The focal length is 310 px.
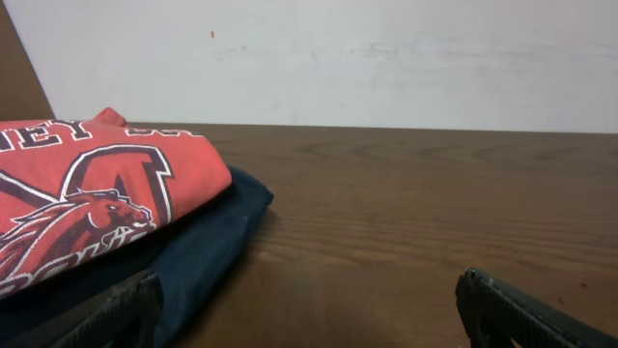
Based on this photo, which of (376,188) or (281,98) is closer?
(376,188)

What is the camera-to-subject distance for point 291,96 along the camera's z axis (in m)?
0.592

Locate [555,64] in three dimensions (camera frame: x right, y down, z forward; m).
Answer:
(0.425, -0.192, 0.539)

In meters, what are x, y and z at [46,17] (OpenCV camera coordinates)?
(-0.467, -0.276, 0.548)

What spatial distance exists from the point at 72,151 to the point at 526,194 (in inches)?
19.84

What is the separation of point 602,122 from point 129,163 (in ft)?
2.553

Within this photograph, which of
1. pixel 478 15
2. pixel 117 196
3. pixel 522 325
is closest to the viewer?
pixel 522 325

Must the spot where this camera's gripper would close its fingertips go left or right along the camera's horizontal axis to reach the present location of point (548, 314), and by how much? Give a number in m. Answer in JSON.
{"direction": "right", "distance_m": 0.051}

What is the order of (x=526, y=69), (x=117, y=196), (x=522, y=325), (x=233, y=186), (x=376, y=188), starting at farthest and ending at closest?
1. (x=526, y=69)
2. (x=376, y=188)
3. (x=233, y=186)
4. (x=117, y=196)
5. (x=522, y=325)

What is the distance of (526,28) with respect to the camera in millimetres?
513

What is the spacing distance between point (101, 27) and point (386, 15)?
0.498 m

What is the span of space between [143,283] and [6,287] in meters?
0.137

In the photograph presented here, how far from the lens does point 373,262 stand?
0.323 metres

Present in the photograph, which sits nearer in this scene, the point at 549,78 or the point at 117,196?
the point at 117,196

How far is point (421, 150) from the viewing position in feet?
1.746

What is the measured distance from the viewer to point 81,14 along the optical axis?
542mm

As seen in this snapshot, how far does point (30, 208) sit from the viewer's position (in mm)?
173

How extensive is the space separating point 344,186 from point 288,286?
18.3 centimetres

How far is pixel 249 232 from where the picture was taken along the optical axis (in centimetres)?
28.6

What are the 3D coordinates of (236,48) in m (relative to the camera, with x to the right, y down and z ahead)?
(-0.134, -0.223, 0.555)

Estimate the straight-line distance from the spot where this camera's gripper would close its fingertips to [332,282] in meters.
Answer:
0.219

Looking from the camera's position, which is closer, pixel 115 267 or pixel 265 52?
pixel 115 267

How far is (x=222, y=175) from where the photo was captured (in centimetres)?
25.7

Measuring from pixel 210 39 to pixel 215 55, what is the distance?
0.093 ft

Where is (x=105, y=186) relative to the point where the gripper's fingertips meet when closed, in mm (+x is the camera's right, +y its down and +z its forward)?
(-132, -26, 105)

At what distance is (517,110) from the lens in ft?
1.919

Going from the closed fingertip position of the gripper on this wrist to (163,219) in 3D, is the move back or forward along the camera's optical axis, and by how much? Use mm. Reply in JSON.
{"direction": "forward", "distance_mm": 128}
